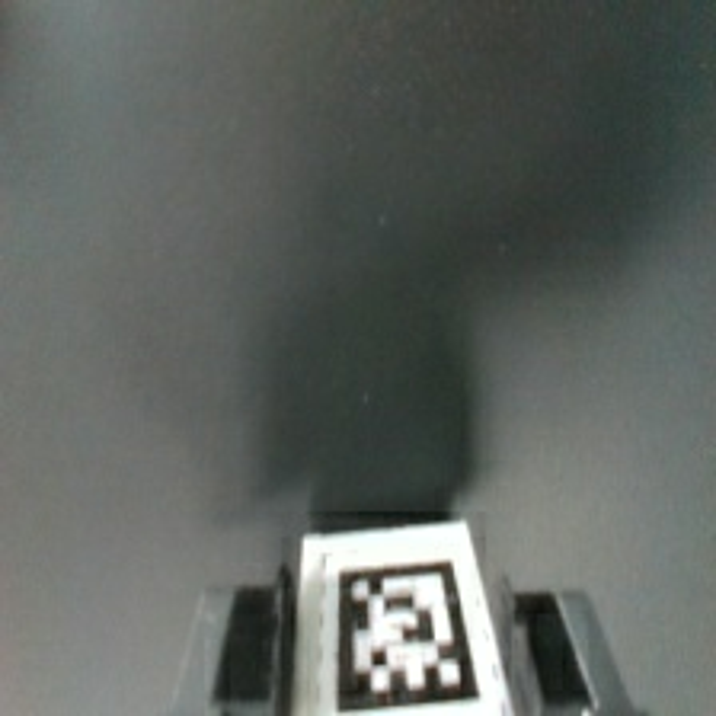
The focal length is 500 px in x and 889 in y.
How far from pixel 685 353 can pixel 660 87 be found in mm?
30

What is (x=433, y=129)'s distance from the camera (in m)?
0.089

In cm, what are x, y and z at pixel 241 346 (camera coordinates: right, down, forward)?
(-2.2, -0.1, 9.2)

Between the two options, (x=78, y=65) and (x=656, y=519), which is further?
(x=656, y=519)

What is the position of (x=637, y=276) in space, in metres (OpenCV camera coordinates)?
(0.053, -0.008, 0.097)

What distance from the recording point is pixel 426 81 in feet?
0.287

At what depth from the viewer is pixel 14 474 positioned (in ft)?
0.303

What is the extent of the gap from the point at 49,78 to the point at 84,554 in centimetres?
4.9

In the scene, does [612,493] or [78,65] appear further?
[612,493]

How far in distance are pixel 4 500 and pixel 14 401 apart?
0.037ft

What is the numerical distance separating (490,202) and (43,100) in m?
0.077

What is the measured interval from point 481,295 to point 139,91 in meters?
0.063

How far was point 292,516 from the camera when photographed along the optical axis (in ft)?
0.325

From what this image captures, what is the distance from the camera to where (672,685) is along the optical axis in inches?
4.50

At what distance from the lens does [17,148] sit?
0.274 ft

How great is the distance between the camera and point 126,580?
0.322ft

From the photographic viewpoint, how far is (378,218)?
3.57 inches

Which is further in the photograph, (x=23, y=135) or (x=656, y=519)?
(x=656, y=519)

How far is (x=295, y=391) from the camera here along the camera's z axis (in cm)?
9.5

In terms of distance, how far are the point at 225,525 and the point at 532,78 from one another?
73 mm

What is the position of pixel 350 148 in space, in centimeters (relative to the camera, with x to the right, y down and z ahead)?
(-0.2, -2.0, 8.8)
